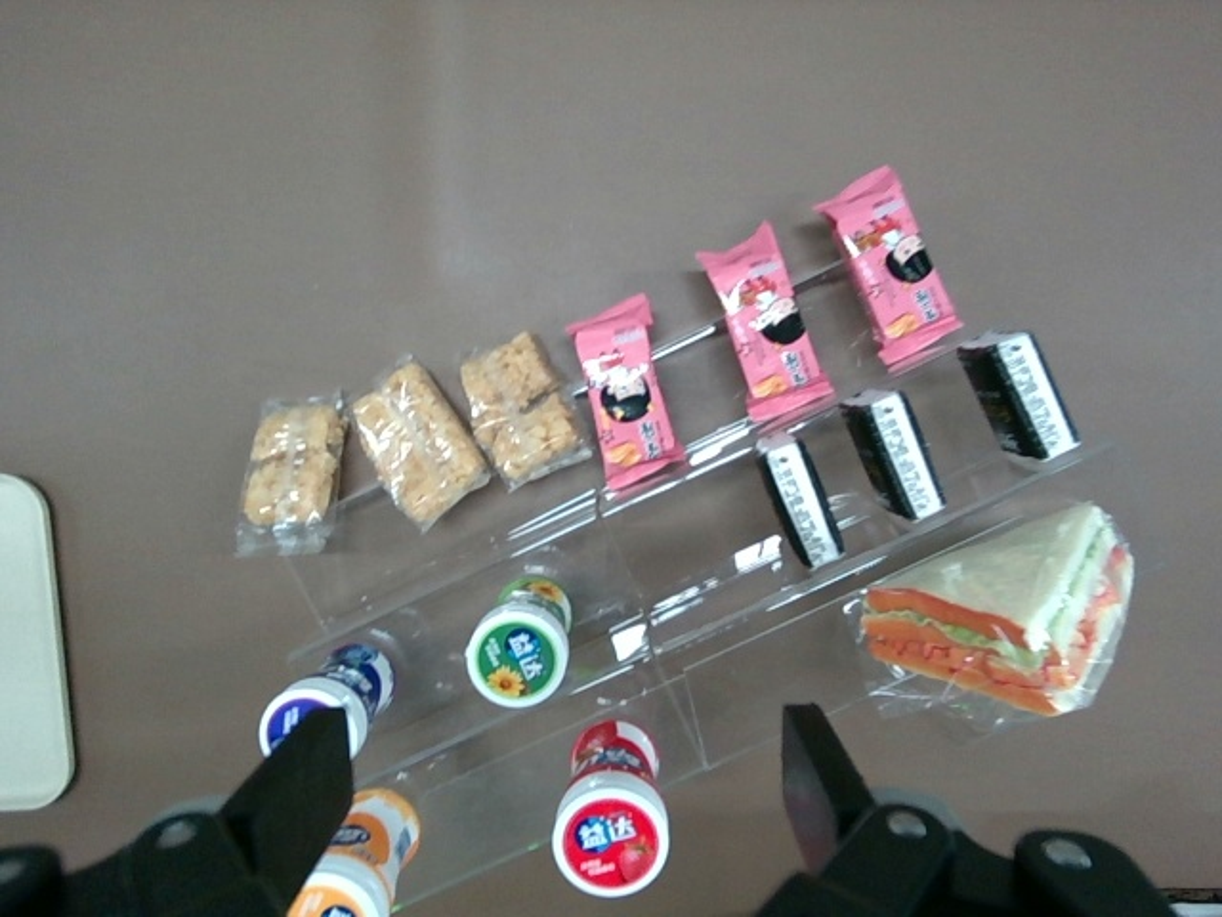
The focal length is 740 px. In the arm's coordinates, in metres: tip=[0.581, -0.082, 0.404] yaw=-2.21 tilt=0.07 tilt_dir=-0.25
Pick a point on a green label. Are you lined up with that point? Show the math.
Green label: at (516, 654)
Going straight down, the gripper lands at: (622, 507)
Offset right in the image ~ -0.057 m
Offset up in the image ~ -0.070 m
Image right, in the arm's axes = (cos(yaw), sin(yaw)) = (cos(-2.21), sin(-2.21)) = (-0.597, -0.803)
Image up, in the arm's axes = (-sin(yaw), cos(yaw)) = (0.803, -0.597)
Move = offset right * image right + offset up * image up = -0.057 * (-0.597, -0.803) + (-0.070) * (0.803, -0.597) = (-0.022, 0.088) m
New position = tip + move = (0.581, -0.082) + (-0.022, 0.088) = (0.559, 0.006) m
Distance to move = sqrt((-0.022)**2 + 0.088**2) = 0.091 m
Lined up (within 0.02 m)? 0.091 >= 0.02, so no
